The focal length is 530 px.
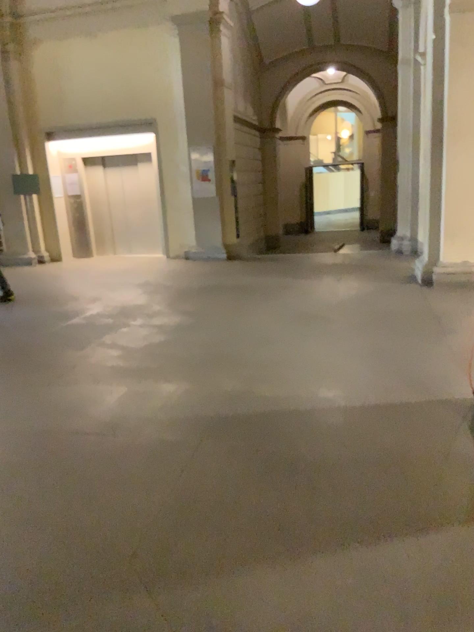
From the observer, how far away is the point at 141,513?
2393mm

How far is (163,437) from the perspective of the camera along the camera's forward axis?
3.12 meters

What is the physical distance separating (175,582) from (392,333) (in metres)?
3.33

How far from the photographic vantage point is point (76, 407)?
3605 mm

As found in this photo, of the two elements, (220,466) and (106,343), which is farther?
(106,343)

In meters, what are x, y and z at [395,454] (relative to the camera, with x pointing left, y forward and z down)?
(-0.83, 2.76, 0.76)

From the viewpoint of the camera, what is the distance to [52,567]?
207 cm

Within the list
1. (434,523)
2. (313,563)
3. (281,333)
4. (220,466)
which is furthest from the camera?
(281,333)

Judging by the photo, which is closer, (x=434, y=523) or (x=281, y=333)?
(x=434, y=523)

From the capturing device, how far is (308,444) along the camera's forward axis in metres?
2.92

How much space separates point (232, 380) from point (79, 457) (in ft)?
4.39

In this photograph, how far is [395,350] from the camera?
434 centimetres

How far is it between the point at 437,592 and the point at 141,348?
339 cm

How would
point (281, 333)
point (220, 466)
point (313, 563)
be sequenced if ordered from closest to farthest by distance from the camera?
1. point (313, 563)
2. point (220, 466)
3. point (281, 333)

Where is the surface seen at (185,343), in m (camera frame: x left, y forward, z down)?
(0.47, 4.86, 0.31)

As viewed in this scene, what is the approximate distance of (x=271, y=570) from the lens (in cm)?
200

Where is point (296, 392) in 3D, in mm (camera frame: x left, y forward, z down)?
(-417, 3648, 577)

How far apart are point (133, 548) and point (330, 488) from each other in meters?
0.93

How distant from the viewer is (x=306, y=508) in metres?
2.35

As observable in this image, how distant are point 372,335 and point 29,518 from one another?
326 cm

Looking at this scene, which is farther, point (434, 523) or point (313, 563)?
point (434, 523)

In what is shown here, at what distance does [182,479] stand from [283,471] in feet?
1.68

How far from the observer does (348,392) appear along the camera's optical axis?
3596 mm
